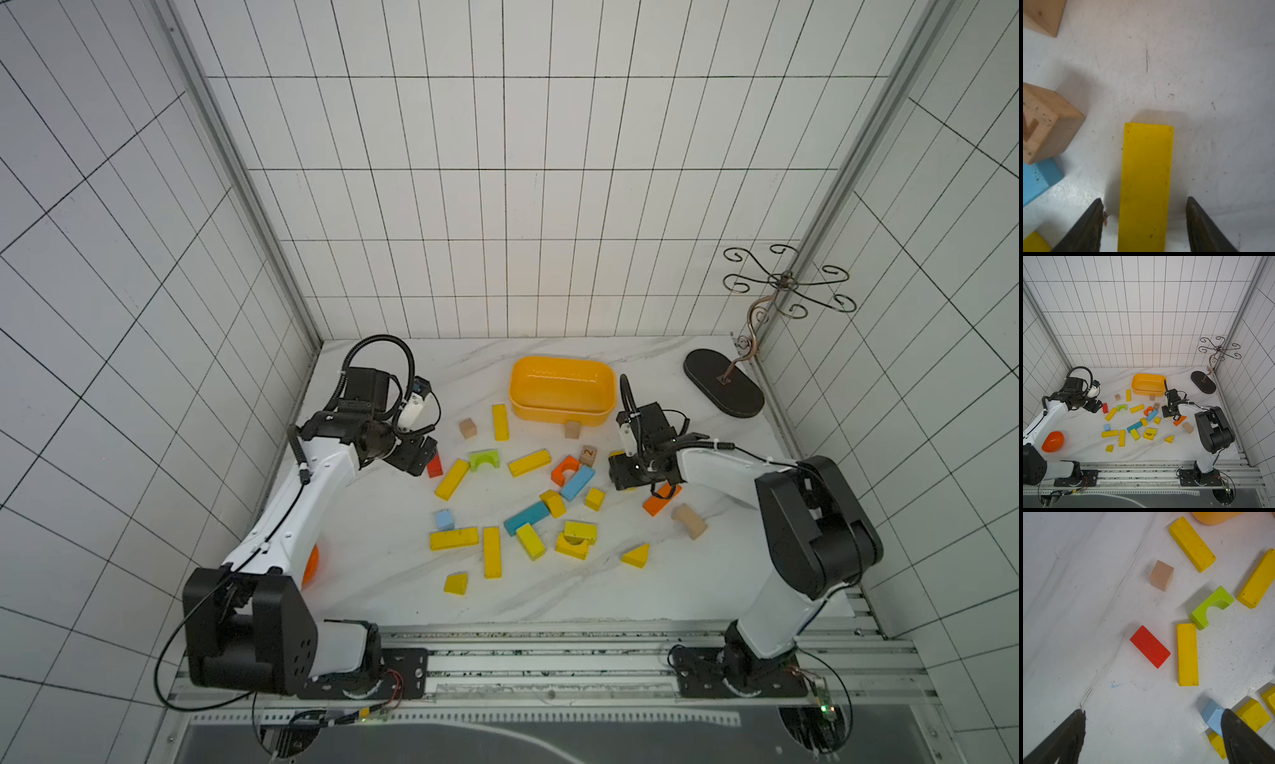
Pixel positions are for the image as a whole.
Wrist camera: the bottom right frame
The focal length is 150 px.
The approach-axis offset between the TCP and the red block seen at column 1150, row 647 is 0.126 m.
